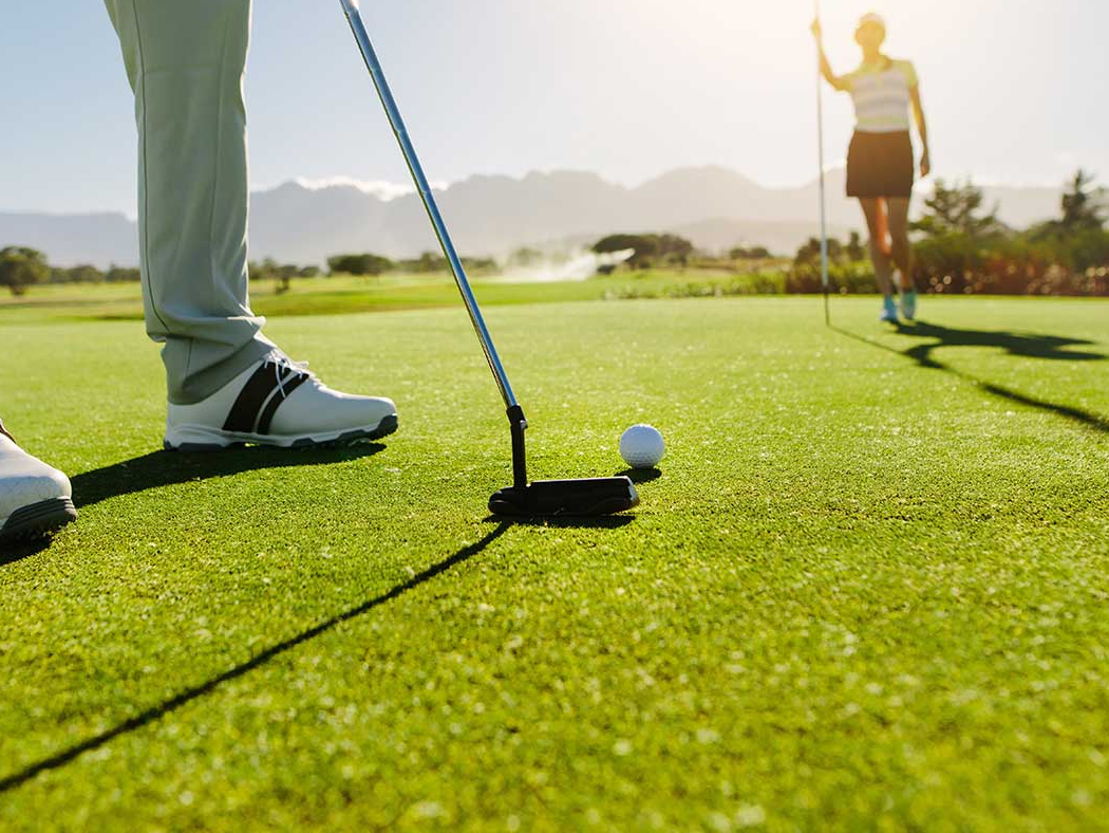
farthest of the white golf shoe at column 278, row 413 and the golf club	the white golf shoe
